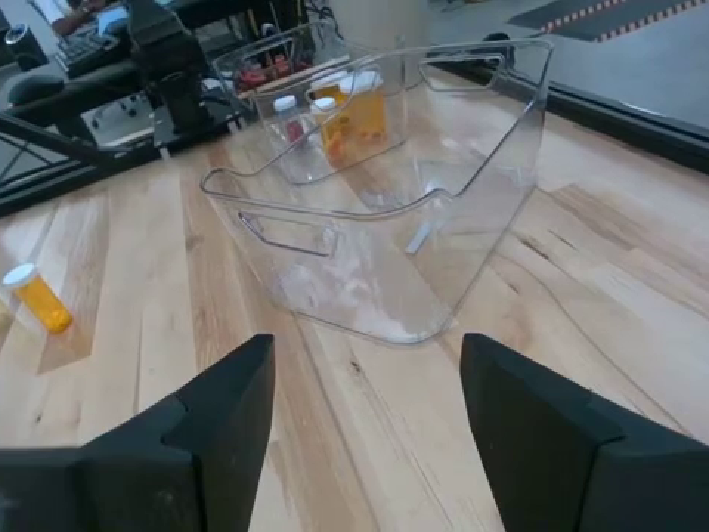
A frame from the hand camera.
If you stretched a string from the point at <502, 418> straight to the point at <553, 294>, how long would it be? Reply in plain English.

About 0.260 meters.

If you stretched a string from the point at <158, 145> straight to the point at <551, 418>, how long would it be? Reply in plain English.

About 0.708 meters.

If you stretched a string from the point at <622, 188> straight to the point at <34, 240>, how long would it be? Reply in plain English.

About 0.619 meters.

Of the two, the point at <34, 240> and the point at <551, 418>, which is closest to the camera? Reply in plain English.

The point at <551, 418> is closer to the camera.

